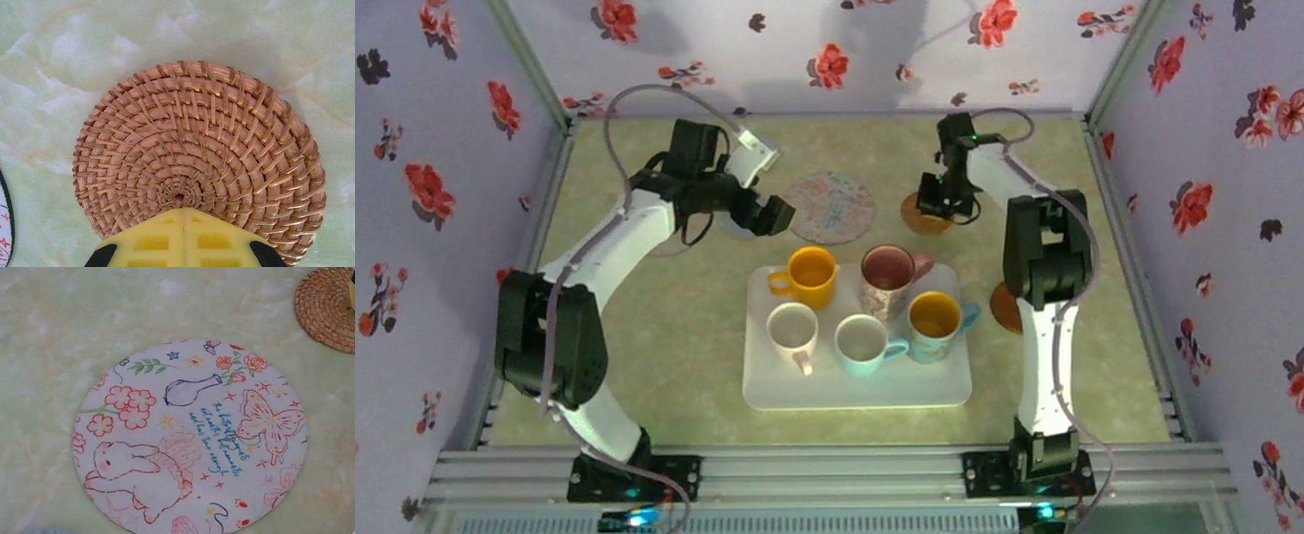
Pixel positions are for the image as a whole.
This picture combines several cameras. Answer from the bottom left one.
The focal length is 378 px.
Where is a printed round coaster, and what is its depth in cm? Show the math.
Pixel: (189, 436)
Endpoints: (75, 459), (305, 422)
Apparent span = sqrt((305 - 75)^2 + (459 - 422)^2) = 233 px
True span: about 18.1 cm
Distance = focal length * true span / apparent span = 378 * 18.1 / 233 = 29.4 cm
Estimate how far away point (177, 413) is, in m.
0.301
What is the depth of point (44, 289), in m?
0.338
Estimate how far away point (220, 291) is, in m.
0.358
